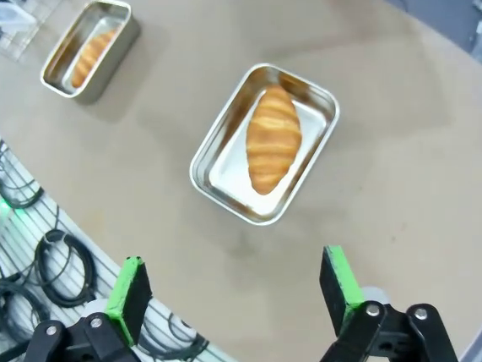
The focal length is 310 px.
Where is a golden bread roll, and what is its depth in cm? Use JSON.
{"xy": [274, 134], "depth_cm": 36.4}
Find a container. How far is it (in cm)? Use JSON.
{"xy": [104, 15], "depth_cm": 48.5}
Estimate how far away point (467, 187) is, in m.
0.348
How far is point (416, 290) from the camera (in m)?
0.352
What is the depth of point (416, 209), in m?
0.364
